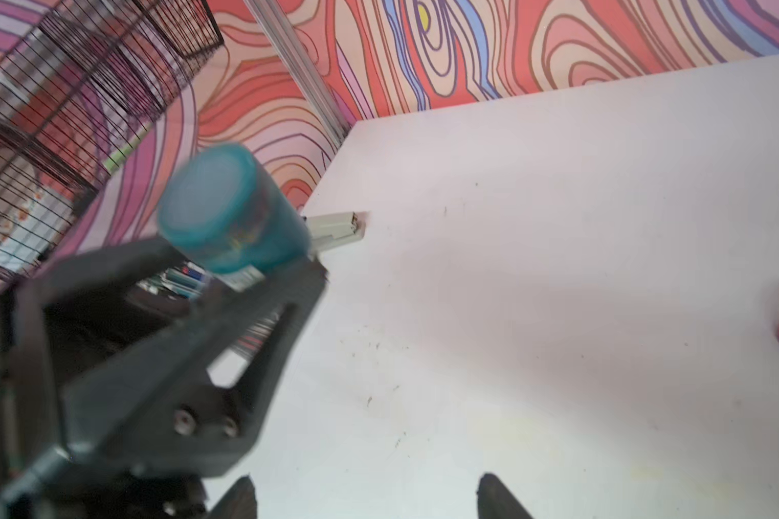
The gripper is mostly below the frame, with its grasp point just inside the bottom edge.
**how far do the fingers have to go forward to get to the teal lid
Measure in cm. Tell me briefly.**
3.3cm forward.

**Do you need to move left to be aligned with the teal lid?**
Yes.

